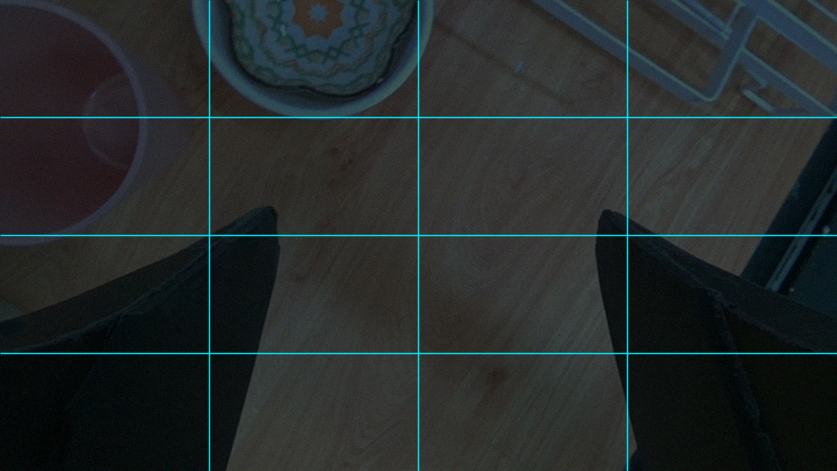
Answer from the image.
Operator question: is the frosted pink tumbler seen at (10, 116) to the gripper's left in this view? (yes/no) Yes
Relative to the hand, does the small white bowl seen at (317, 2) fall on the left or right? Left
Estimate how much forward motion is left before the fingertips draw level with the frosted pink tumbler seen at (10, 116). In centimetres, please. About 9.5 cm
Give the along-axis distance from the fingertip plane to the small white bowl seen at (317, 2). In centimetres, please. About 19.2 cm
